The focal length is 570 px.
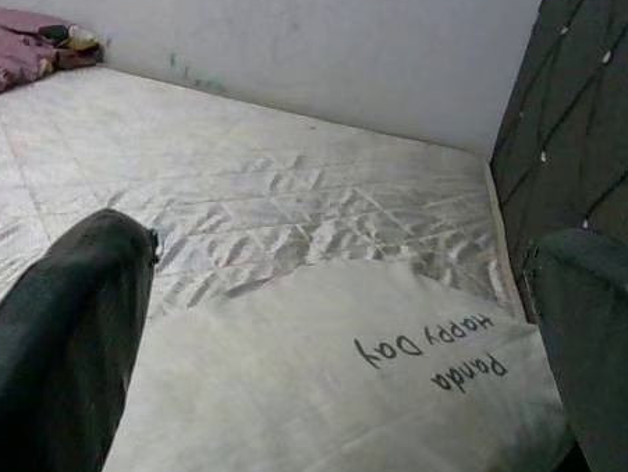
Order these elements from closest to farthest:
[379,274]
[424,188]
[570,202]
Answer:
[379,274] → [570,202] → [424,188]

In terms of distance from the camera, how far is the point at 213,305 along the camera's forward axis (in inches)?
19.55

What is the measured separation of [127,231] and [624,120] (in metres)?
0.675

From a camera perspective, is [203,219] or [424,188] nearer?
[203,219]

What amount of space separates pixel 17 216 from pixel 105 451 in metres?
0.841

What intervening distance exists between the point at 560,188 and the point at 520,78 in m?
0.529

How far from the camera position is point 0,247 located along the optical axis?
0.749 meters

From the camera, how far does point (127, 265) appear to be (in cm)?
8.3

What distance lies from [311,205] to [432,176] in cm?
33.0

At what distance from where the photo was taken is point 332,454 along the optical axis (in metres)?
0.363

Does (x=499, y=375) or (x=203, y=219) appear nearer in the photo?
(x=499, y=375)

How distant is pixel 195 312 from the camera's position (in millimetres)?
488

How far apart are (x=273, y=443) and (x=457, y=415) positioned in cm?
14.7

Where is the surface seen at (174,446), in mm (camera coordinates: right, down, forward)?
(-84, 127, 344)

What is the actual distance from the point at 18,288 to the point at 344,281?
0.494 metres

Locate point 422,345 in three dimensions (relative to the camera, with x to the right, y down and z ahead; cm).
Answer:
(8.9, 9.0, 46.9)

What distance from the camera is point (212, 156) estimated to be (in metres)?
1.120

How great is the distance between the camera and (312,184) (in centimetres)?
108.2

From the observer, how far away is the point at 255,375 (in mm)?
402

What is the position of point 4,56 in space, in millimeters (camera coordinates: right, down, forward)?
(-732, -426, 1308)

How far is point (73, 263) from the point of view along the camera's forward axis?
2.88 inches

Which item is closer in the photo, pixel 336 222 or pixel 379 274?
pixel 379 274

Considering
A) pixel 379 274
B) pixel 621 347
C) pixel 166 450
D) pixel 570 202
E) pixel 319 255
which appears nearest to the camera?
pixel 621 347
